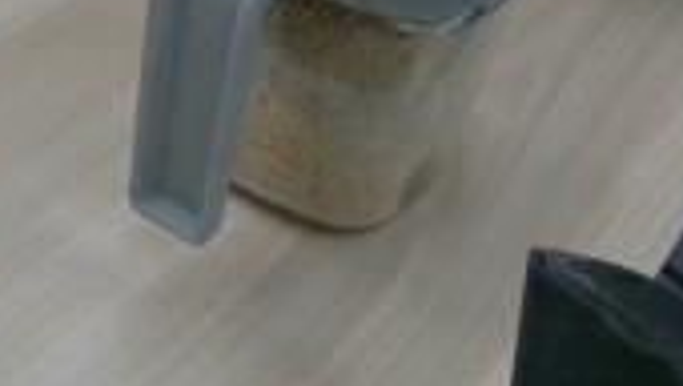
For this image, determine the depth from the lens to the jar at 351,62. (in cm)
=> 19.6
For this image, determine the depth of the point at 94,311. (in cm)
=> 20.2
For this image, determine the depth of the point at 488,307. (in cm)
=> 22.9
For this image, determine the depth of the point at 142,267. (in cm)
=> 21.4
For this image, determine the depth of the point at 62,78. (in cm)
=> 25.7
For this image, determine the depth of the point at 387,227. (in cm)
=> 24.2
